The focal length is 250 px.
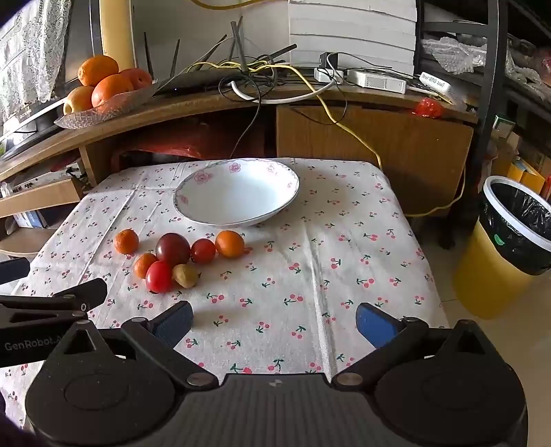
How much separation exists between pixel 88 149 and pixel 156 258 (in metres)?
0.362

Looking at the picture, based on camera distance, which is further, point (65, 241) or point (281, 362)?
point (65, 241)

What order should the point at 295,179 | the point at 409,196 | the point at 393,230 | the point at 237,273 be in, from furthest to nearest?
the point at 409,196 → the point at 295,179 → the point at 393,230 → the point at 237,273

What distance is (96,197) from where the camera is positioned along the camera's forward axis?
1.361 ft

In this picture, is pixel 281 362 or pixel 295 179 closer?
pixel 281 362

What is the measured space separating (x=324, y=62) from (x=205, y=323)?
578 mm

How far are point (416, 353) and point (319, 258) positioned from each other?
0.222 meters

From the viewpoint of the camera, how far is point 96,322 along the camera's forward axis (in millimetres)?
223

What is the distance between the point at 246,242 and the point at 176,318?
0.213 metres

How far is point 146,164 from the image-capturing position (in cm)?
50.4

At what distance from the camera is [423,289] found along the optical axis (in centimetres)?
24.0

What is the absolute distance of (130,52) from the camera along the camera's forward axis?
1.394 ft

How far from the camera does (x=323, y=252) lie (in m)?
0.297

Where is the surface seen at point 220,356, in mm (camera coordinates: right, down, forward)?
(-49, 102, 208)

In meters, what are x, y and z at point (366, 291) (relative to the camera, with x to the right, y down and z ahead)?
(0.093, 0.052, 0.251)

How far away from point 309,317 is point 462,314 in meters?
0.512

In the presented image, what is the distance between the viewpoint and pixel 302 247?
30.7cm

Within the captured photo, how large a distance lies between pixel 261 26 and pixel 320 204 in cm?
62.4

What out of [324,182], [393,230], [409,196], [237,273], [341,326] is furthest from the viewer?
[409,196]

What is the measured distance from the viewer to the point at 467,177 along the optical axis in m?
0.498

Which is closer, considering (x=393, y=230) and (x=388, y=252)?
(x=388, y=252)

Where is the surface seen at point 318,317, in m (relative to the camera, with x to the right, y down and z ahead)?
(0.040, 0.072, 0.234)

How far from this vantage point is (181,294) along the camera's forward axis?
260 millimetres
